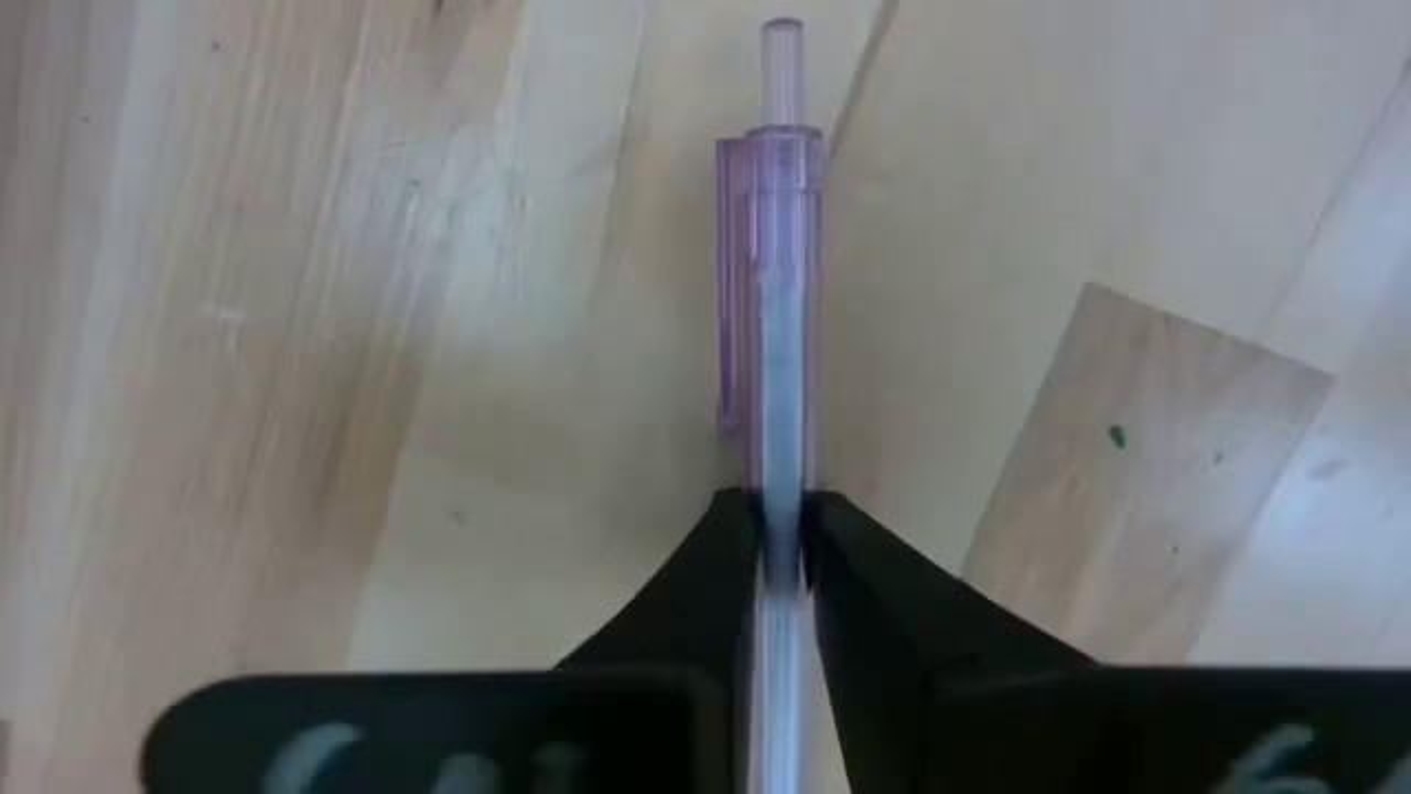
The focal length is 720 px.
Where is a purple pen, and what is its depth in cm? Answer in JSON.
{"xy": [766, 162], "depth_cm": 8.3}
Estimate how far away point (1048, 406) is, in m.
0.096
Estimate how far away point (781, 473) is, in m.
0.093
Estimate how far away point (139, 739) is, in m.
0.100
